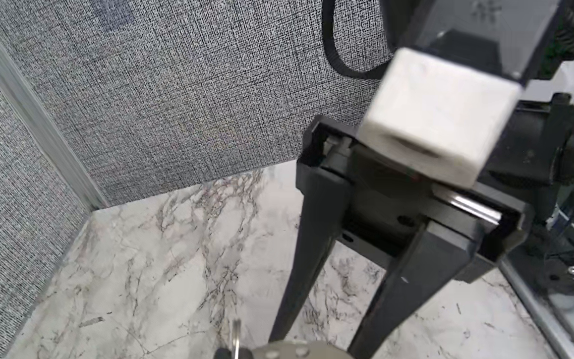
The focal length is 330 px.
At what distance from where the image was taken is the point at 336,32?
2.062ft

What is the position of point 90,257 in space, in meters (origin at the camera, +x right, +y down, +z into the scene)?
(-0.388, 0.144, 0.597)

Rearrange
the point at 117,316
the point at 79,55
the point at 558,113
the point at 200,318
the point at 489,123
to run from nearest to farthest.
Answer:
1. the point at 489,123
2. the point at 558,113
3. the point at 200,318
4. the point at 117,316
5. the point at 79,55

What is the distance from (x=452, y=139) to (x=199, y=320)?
432 mm

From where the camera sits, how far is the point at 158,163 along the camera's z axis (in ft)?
2.445

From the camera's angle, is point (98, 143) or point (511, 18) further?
point (98, 143)

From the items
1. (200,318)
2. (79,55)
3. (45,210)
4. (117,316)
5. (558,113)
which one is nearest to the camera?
(558,113)

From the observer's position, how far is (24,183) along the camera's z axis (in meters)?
0.601

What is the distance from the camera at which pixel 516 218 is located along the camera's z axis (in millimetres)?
158

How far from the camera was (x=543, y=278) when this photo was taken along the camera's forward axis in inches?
15.17

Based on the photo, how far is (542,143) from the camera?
1.170ft

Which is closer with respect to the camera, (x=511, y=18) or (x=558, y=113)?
(x=511, y=18)

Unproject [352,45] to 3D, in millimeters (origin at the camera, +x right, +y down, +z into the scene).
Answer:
(115, -231, 644)

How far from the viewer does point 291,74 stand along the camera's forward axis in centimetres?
65.9

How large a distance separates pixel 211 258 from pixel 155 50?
1.262ft

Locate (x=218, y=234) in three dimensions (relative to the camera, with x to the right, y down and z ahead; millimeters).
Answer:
(-121, 89, 564)

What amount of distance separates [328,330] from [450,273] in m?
0.282

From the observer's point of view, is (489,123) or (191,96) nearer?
(489,123)

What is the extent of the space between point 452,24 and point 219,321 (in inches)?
16.70

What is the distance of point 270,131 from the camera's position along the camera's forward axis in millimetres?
721

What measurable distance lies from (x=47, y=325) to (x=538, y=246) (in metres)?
0.682

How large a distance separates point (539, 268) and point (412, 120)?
1.279 feet

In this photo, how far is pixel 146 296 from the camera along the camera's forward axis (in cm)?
49.2
